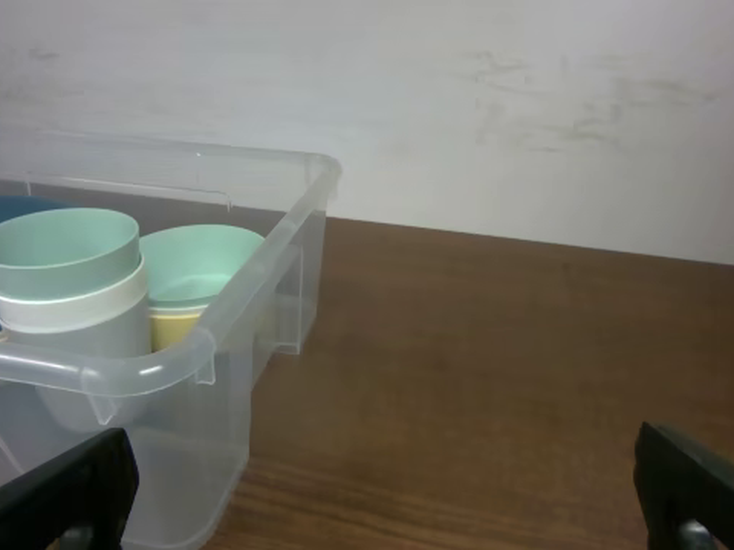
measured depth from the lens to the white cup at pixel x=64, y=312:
25.4cm.
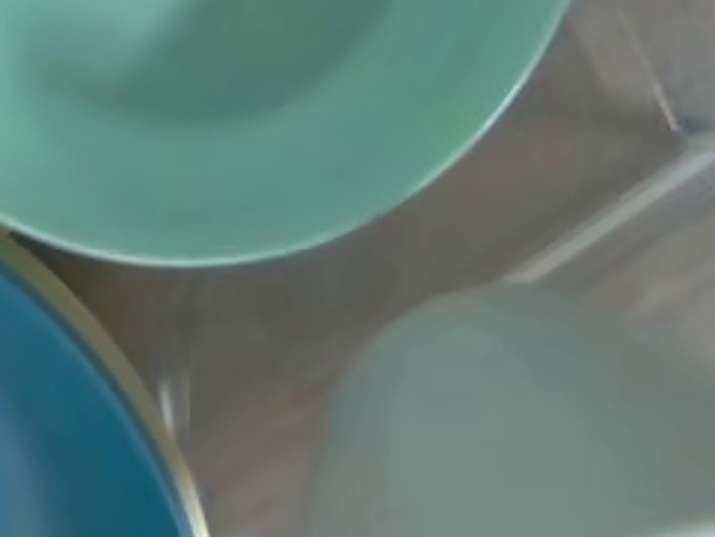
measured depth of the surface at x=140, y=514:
17.3cm.
